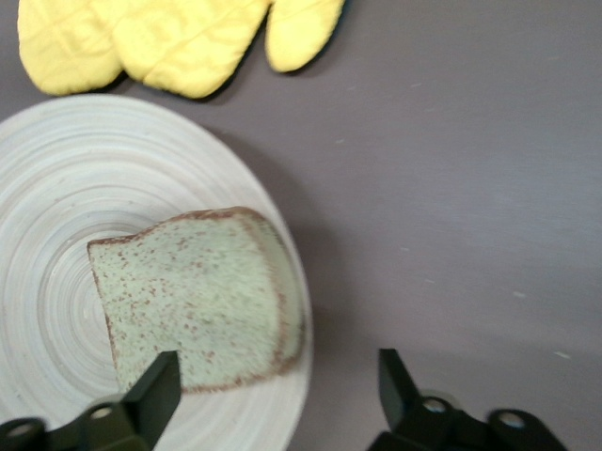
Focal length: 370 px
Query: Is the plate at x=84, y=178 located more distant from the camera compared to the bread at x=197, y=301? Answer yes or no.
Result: yes
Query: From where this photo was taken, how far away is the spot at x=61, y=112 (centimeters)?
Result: About 23.4 centimeters from the camera.
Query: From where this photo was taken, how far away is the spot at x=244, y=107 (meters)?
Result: I'd estimate 0.249 meters.
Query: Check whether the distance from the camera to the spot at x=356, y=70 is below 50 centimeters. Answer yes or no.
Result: yes
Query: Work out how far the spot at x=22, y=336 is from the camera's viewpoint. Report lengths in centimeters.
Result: I'd say 26.6 centimeters.
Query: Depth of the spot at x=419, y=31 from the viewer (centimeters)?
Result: The depth is 23.0 centimeters.
